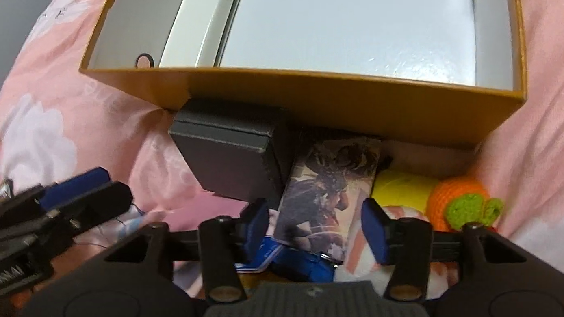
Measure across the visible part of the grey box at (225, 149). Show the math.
Physical span ≈ 8.2 cm
Edges: (175, 141), (293, 160)
Span in the image = sqrt((293 - 175)^2 + (160 - 141)^2) = 120 px
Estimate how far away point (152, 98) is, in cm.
24.5
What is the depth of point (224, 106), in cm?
18.8
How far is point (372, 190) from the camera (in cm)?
20.6
